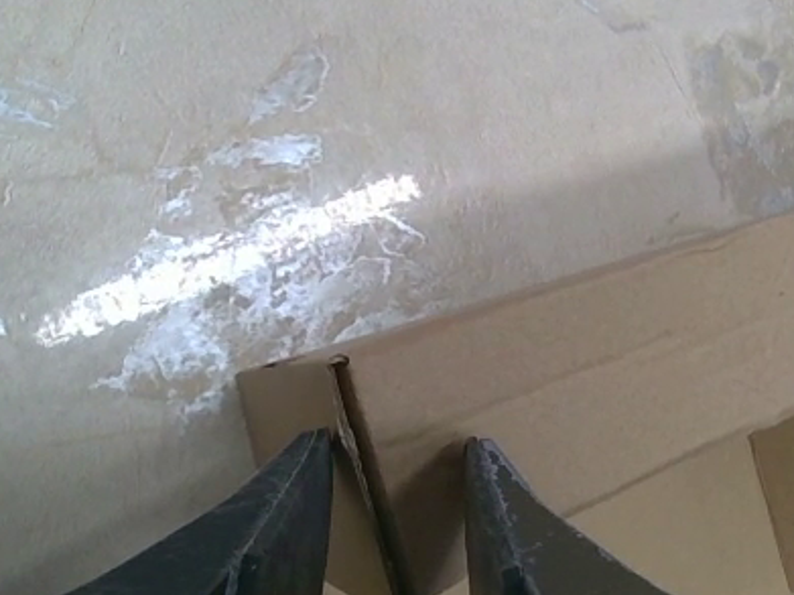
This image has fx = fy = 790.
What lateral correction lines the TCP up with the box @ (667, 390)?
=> 57 millimetres right, roughly.
